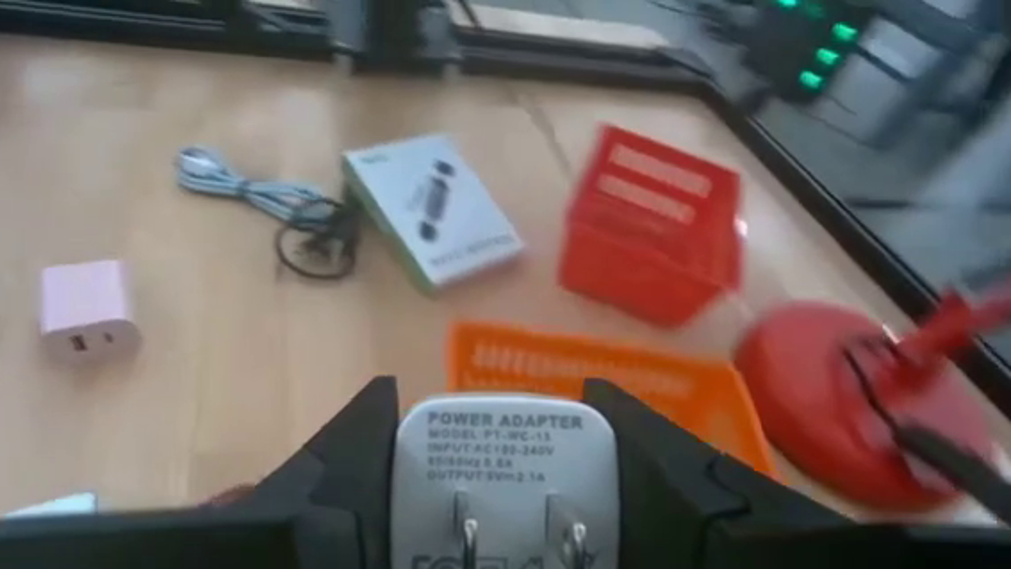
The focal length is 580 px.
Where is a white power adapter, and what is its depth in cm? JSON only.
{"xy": [493, 518], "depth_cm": 7.8}
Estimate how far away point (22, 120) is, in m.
0.413
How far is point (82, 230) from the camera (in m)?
0.354
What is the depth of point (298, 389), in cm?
31.0
